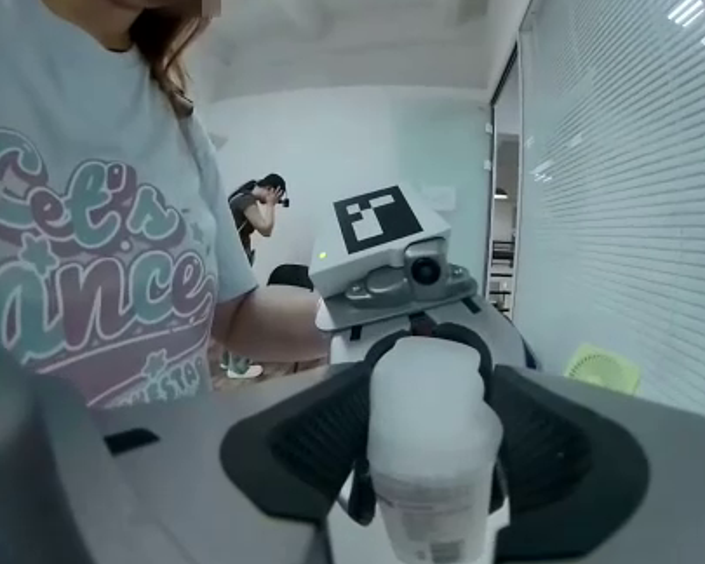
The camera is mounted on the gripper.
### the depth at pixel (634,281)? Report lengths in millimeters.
340 millimeters

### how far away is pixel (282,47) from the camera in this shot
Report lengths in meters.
2.298 meters

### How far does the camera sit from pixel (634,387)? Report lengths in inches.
9.1 inches

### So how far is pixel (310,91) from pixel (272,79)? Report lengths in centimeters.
54.5 centimeters

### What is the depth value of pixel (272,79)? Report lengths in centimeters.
238.9 centimeters

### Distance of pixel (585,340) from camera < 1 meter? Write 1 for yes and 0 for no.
1

